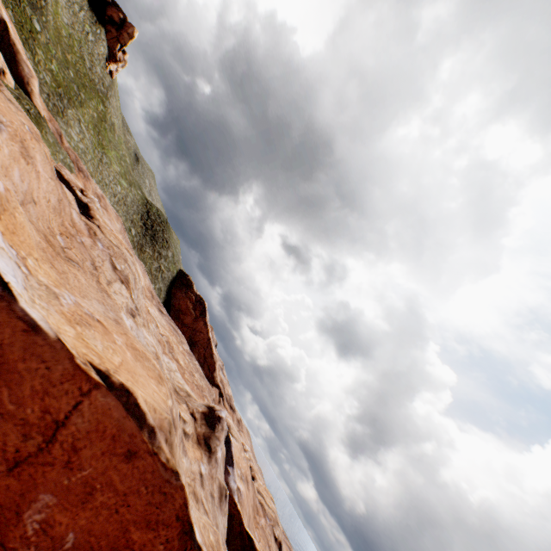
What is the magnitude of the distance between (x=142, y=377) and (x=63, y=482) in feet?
13.6

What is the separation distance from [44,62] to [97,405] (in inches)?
1760

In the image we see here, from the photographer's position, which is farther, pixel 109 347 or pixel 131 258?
pixel 131 258

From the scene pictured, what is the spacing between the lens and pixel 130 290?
21.1 m

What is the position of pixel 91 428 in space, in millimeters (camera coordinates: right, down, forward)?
(-5661, 4706, 8484)

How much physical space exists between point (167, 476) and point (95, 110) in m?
56.2

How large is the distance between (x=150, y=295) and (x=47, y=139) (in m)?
20.3

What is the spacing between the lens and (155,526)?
9.48m

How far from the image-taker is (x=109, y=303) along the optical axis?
1644cm

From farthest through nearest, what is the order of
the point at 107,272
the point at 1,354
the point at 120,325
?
the point at 107,272
the point at 120,325
the point at 1,354

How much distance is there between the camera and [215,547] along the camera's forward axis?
15.4 meters

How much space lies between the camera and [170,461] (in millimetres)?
9812

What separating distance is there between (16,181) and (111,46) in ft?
218

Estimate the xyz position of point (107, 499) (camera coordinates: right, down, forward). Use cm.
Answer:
(-533, 710, 873)

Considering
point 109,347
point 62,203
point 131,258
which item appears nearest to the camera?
point 109,347

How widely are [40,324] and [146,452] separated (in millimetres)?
5335

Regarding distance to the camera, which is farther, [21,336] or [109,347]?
[109,347]

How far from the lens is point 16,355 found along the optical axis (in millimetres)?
7727

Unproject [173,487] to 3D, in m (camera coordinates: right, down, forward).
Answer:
(-3.59, 7.47, 9.70)

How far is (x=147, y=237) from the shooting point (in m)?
49.9

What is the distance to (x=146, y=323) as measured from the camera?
24.9 metres

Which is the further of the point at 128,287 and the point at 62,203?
the point at 128,287

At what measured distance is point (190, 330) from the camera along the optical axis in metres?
53.1
